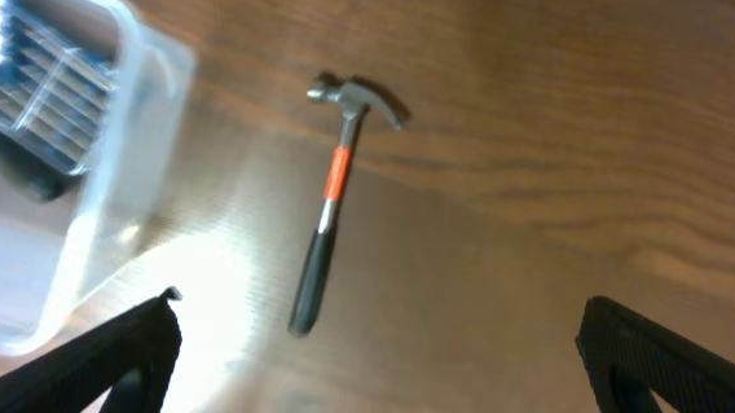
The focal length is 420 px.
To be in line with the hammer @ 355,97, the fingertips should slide 1.5cm to the left.
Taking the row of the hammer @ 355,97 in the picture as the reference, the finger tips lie below it.
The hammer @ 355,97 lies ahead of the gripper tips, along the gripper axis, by 20.4cm.
